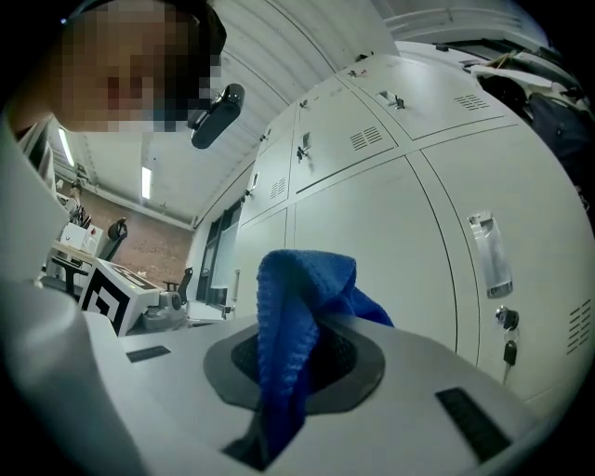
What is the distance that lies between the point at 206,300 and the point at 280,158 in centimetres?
335.2

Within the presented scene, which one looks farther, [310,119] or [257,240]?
[310,119]

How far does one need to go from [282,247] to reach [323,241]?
114 mm

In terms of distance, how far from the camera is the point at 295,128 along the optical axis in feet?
1.774

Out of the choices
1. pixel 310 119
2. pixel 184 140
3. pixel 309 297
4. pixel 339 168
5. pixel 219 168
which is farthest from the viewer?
pixel 219 168

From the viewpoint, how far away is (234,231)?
9.604 feet

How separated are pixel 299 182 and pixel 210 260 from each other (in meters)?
3.707

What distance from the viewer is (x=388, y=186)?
21.1 cm

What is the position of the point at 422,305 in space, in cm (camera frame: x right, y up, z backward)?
(15.7, -8.7, -13.3)

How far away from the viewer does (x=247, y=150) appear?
2.290m

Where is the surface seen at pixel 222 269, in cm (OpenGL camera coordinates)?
(-158.8, -67.6, -270.6)

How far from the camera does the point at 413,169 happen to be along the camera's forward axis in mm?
187

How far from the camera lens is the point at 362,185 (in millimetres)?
246

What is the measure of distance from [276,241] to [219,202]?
3637 millimetres

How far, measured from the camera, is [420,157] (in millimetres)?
180

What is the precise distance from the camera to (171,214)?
12.524 feet

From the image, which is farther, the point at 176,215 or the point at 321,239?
the point at 176,215
